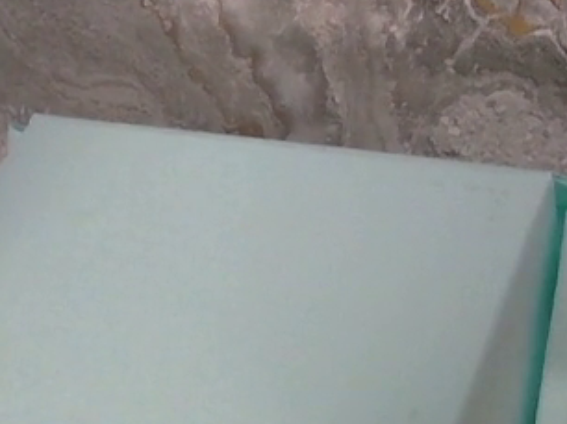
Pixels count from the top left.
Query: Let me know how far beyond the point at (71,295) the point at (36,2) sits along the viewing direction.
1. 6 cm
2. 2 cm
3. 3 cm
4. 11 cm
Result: 4
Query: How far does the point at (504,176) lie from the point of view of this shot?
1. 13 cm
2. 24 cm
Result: 1
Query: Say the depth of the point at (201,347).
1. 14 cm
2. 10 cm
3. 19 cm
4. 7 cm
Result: 1
